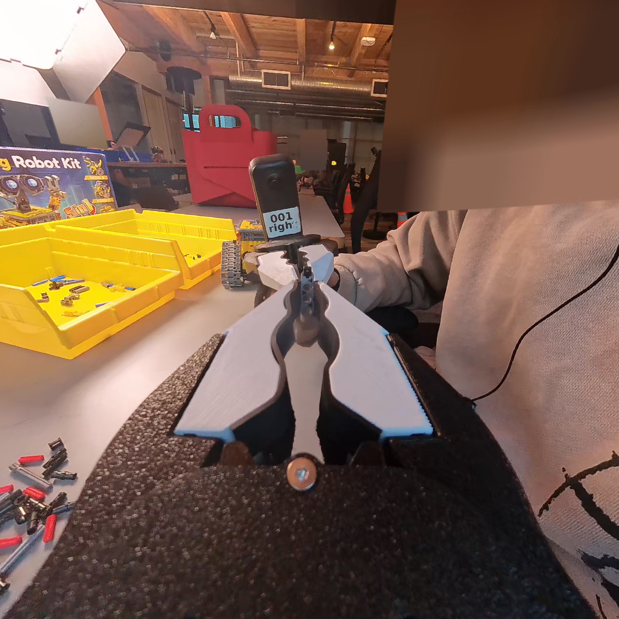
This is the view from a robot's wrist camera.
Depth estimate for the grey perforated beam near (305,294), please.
5.6 inches

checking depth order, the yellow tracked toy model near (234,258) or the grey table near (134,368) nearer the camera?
the grey table

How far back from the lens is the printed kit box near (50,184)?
20.2 inches

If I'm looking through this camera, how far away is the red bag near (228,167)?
37.9 inches

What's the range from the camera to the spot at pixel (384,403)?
2.8 inches

